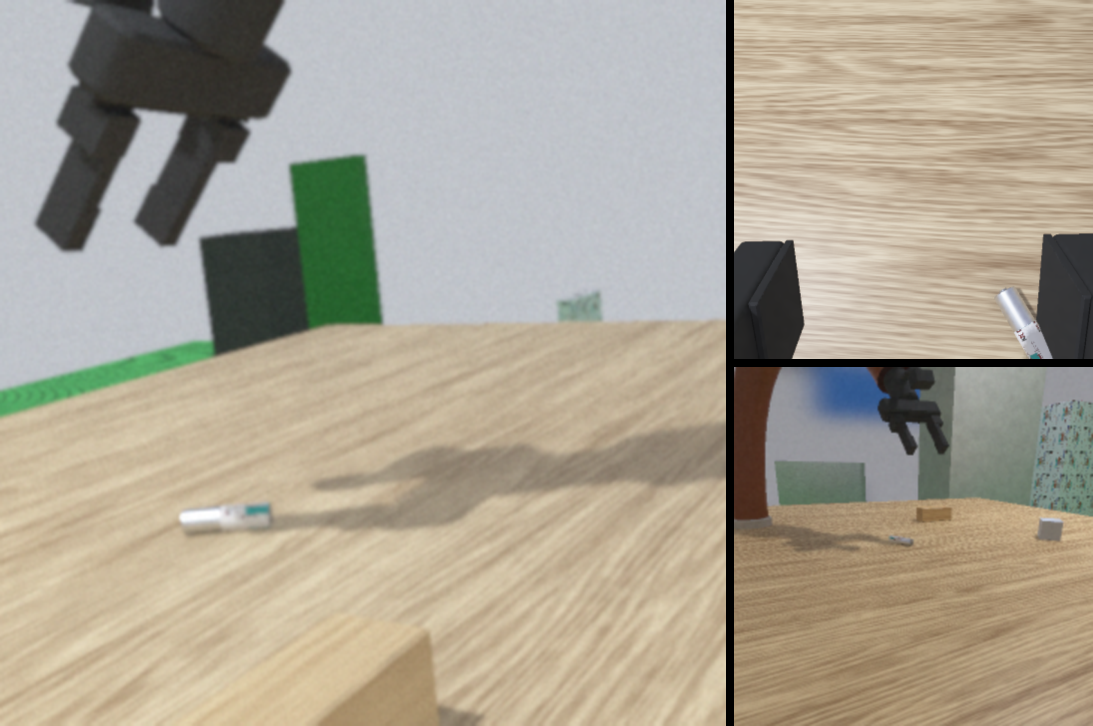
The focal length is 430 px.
Input: What's the camera depth reading for the battery at [1022, 323]? Round it. Write numbers in words.
Output: twenty-five centimetres
Input: What's the camera depth reading for pixel [917, 290]? Round it. Write numbers in words.
Output: twenty-seven centimetres
Input: What's the camera depth reading for pixel [936, 113]? Round it. Write numbers in words.
Output: thirty-one centimetres
Input: What's the camera depth reading for pixel [993, 139]? Round it. Write numbers in words.
Output: thirty centimetres
Input: What's the camera depth reading for pixel [734, 218]? Round it. Write numbers in words.
Output: thirty centimetres
Input: What's the camera depth reading for pixel [1039, 65]? Round it. Write numbers in words.
Output: thirty-two centimetres
Input: How far is pixel [736, 120] from me, looking through this camera? Round it. Write numbers in words.
Output: thirty-two centimetres
Input: How far back from the lens is pixel [979, 336]? Round it. Write numbers in words.
Output: twenty-six centimetres
